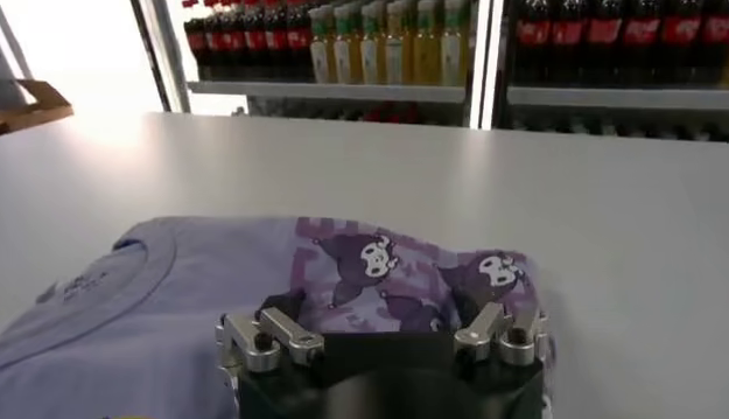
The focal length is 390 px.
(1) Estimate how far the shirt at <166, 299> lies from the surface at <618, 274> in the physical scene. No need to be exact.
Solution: 11 inches
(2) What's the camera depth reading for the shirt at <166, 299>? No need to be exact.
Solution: 10 inches
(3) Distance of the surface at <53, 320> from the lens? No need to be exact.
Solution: 9 inches
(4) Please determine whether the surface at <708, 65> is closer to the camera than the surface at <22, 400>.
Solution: no
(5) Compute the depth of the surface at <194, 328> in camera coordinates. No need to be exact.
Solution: 9 inches
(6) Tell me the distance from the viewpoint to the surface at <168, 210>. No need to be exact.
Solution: 14 inches
